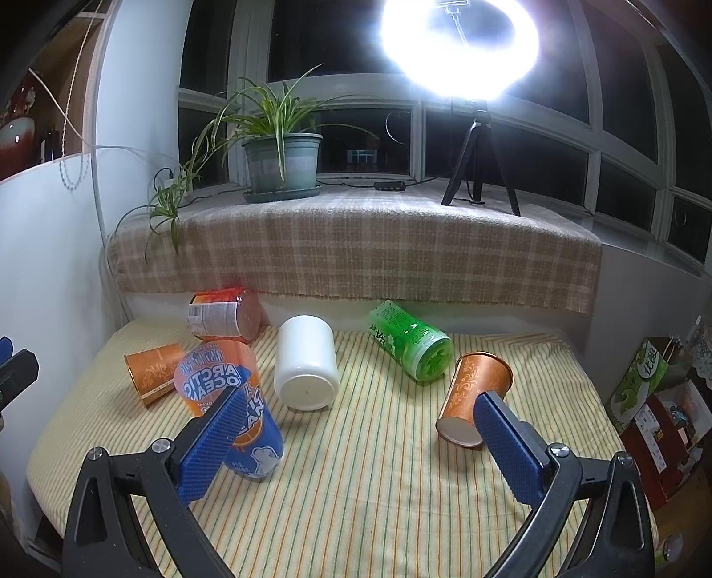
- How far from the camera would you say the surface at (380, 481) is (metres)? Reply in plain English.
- The camera sees the surface at (380, 481) at a depth of 0.228 metres.
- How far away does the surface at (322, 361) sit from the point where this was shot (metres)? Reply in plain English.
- In camera coordinates, the surface at (322, 361) has a depth of 0.288 metres.
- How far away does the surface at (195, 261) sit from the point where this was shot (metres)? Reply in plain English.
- The estimated depth of the surface at (195, 261) from the camera is 0.395 metres.
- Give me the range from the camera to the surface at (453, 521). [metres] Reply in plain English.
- Along the camera's viewing axis, the surface at (453, 521) is 0.183 metres out.
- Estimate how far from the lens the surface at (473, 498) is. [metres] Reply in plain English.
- In this image, the depth of the surface at (473, 498) is roughly 0.202 metres.
